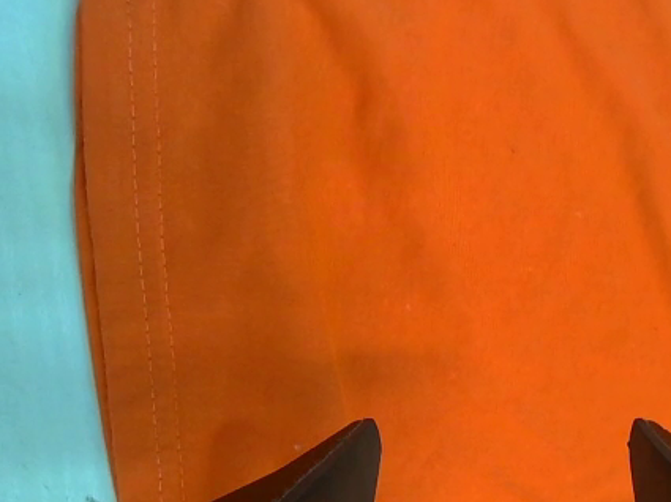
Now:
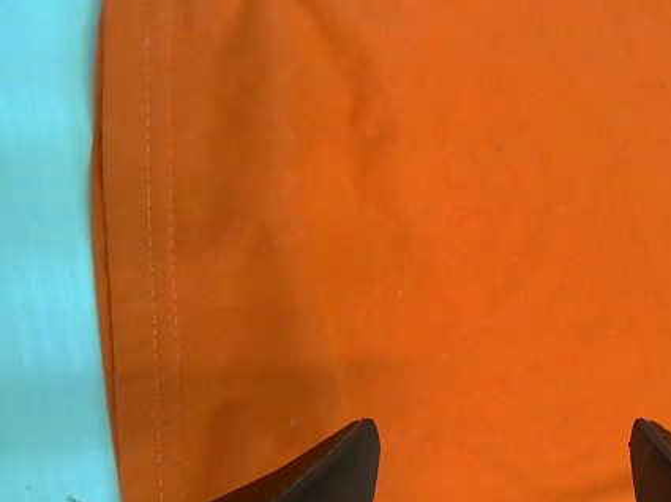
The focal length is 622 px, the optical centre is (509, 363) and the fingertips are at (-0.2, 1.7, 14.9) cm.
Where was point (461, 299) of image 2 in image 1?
[473, 311]
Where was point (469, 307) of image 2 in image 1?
[482, 320]
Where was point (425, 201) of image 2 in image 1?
[435, 206]
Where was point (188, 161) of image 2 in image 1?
[179, 168]
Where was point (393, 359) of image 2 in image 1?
[400, 376]
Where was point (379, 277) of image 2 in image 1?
[386, 286]
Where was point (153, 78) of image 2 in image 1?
[138, 77]
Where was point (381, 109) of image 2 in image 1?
[388, 107]
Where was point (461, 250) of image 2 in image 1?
[473, 259]
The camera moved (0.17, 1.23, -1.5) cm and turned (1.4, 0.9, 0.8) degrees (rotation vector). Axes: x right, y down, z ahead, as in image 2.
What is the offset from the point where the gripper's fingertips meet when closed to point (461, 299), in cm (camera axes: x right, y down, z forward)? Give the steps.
Match in image 1: (473, 311)
Lens distortion: small
Without the rotation = (473, 311) rotated by (-1.4, -0.9, -0.8) degrees = (463, 327)
Shift in y = 327 - 299 = 28 px
Pixels from centre = 327 - 363 = -36 px
Depth = (focal length × move down - pixels from centre × move ahead) / shift = (622 × 1.23 - (-36) × (-1.5)) / 28 = (765.06 - 54) / 28 = 711.06 / 28 = 25.4 cm
Right of the camera = (x - centre x) × depth / focal length = (461 - 509) × 25.4 / 622 = -2.0 cm
Down from the camera = (y - centre y) × depth / focal length = (299 - 363) × 25.4 / 622 = -2.6 cm
From the fingertips = (right, down, depth) - fingertips = (-2.0, -2.6, 25.4) - (-0.2, 1.7, 14.9) = (-1.8, -4.3, 10.5) cm
If I closed now, would that point be between the fingertips? no
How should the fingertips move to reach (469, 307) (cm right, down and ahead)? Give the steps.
Match in image 1: (482, 320)
Lens distortion: small
Without the rotation = (482, 320) rotated by (-1.4, -0.9, -0.8) degrees = (472, 336)
Shift in y = 336 - 307 = 29 px
Pixels from centre = 336 - 363 = -27 px
Depth = (focal length × move down - pixels from centre × move ahead) / shift = (622 × 1.23 - (-27) × (-1.5)) / 29 = (765.06 - 40.5) / 29 = 724.56 / 29 = 25.0 cm
Right of the camera = (x - centre x) × depth / focal length = (469 - 509) × 25.0 / 622 = -1.6 cm
Down from the camera = (y - centre y) × depth / focal length = (307 - 363) × 25.0 / 622 = -2.3 cm
From the fingertips = (right, down, depth) - fingertips = (-1.6, -2.3, 25.0) - (-0.2, 1.7, 14.9) = (-1.4, -4.0, 10.1) cm
If I closed now, would that point be between the fingertips? no
